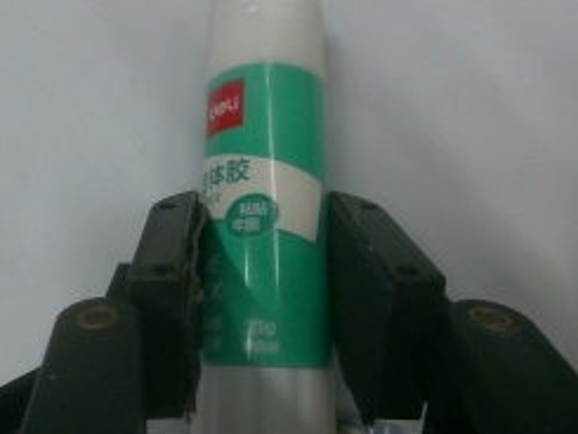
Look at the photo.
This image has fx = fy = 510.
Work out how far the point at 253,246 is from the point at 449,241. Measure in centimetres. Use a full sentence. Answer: The Euclidean distance from the point at 253,246 to the point at 449,241 measures 5.8 cm.
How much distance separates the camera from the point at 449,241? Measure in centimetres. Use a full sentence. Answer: The depth of the point at 449,241 is 11.9 cm.
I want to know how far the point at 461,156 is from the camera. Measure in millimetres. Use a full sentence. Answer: The range from the camera to the point at 461,156 is 126 mm.
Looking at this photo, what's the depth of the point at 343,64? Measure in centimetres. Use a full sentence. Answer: The distance from the camera to the point at 343,64 is 13.0 cm.
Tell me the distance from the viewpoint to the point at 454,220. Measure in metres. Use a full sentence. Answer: The camera is separated from the point at 454,220 by 0.121 m.
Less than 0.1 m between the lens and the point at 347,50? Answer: No
